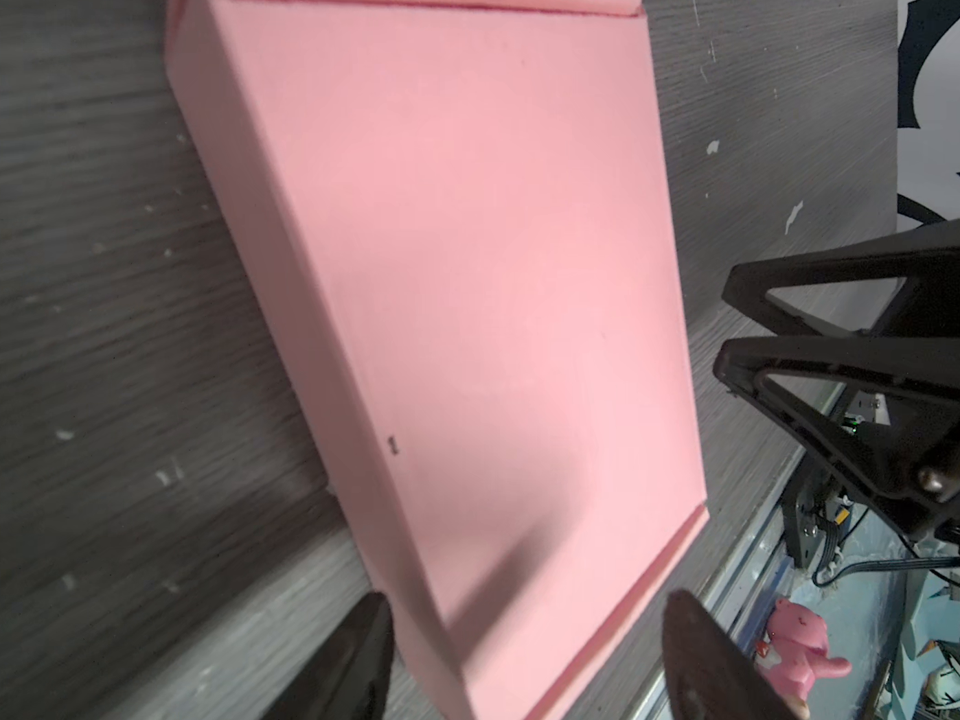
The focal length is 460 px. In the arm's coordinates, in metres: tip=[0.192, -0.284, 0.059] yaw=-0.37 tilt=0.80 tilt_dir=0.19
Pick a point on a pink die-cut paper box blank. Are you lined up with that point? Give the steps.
Pink die-cut paper box blank: at (421, 112)
Going straight down, the gripper lands at: (497, 608)
Gap right in the image: about -0.016 m
Gap up in the image: about 0.092 m
Image right, in the arm's axes = (cos(yaw), sin(yaw)) = (cos(-0.37), sin(-0.37)) = (0.932, -0.362)
Image up, in the arm's axes = (-sin(yaw), cos(yaw)) = (0.362, 0.932)
Move = gap right * image right + gap up * image up = -0.016 * (0.932, -0.362) + 0.092 * (0.362, 0.932) = (0.018, 0.092) m
Goal = tip + move = (0.192, -0.284) + (0.018, 0.092) = (0.210, -0.192) m
Distance to move = sqrt(0.018^2 + 0.092^2) = 0.094 m
Lined up (within 0.02 m)? 0.094 >= 0.02, so no
